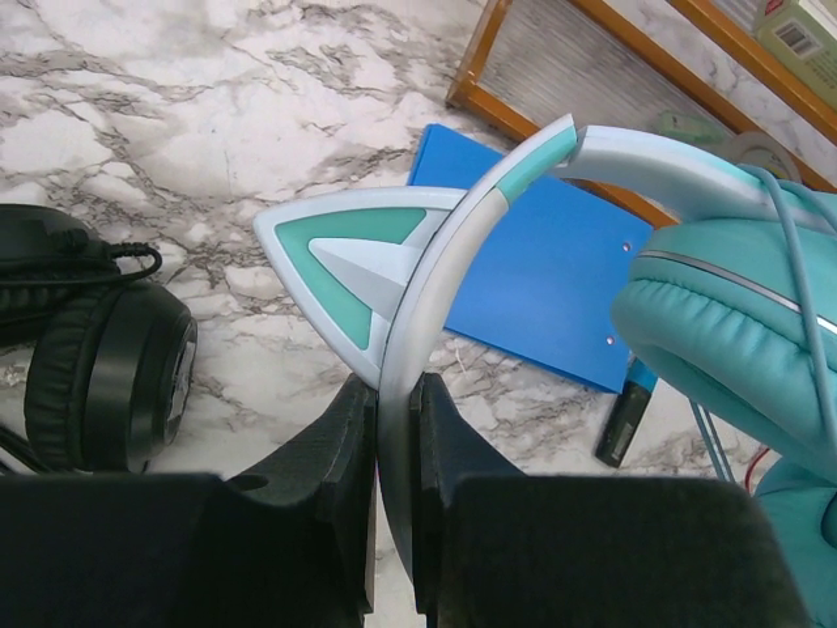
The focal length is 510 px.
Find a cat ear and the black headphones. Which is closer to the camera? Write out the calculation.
Cat ear: at (344, 251), depth: about 12.4 cm
Black headphones: at (109, 380), depth: about 22.3 cm
Comparison: 12.4 < 22.3
Answer: cat ear
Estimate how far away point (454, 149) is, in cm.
41.9
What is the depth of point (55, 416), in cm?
21.7
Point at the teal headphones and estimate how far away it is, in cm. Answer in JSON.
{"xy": [725, 308], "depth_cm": 12.0}
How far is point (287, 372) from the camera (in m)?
0.350
